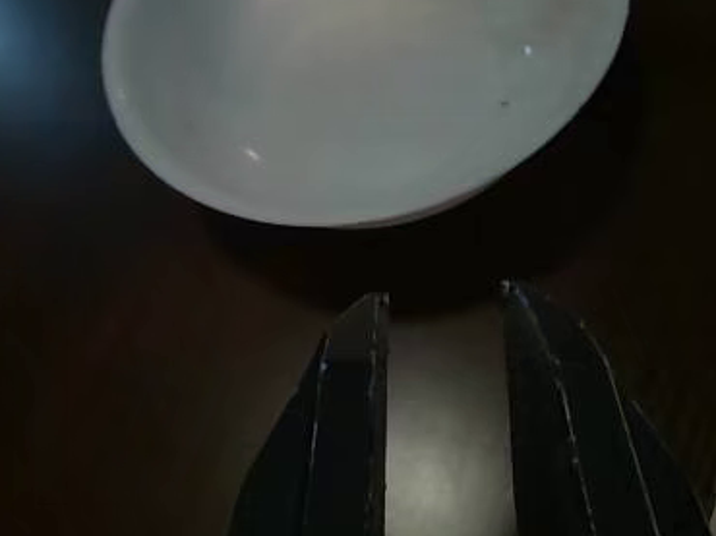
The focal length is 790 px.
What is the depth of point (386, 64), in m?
0.255
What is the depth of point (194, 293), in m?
0.239
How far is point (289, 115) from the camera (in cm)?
25.1
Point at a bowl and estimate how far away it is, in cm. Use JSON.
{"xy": [314, 68], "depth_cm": 26.0}
